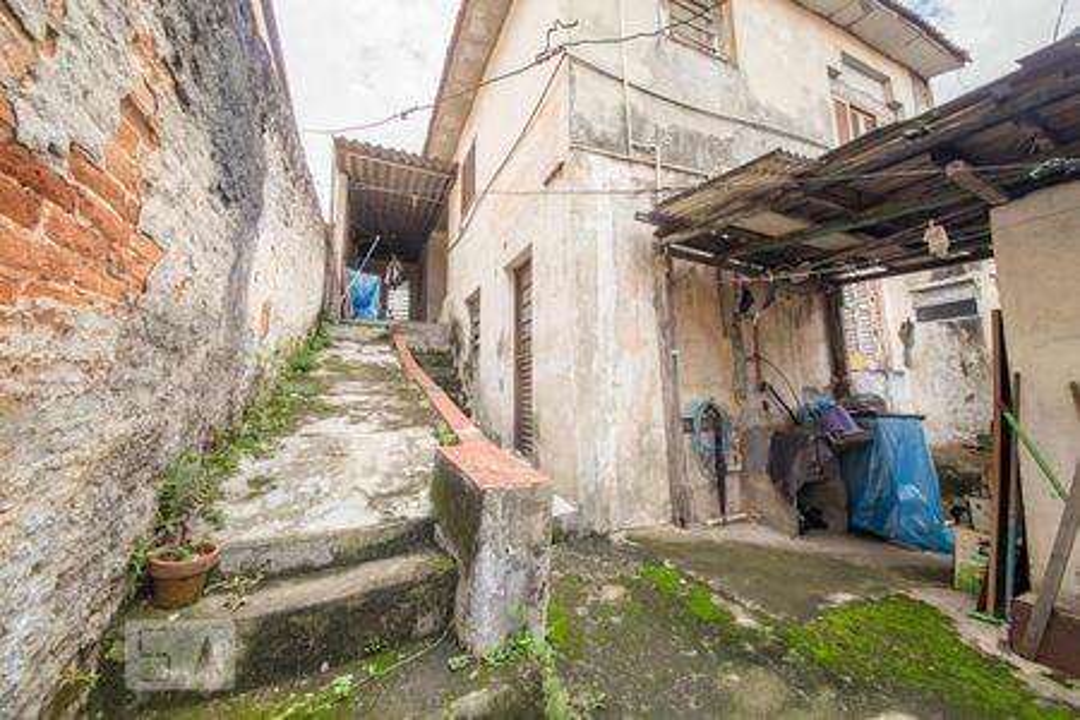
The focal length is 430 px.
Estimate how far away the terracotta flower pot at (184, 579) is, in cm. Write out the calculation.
Endpoints: (148, 564), (217, 564)
Physical span ≈ 29.8 cm
Span in pixels = 217 - 148 = 69 px
Distance from the camera = focal length * physical span / span in pixels = 430 * 29.8 / 69 = 185.7 cm
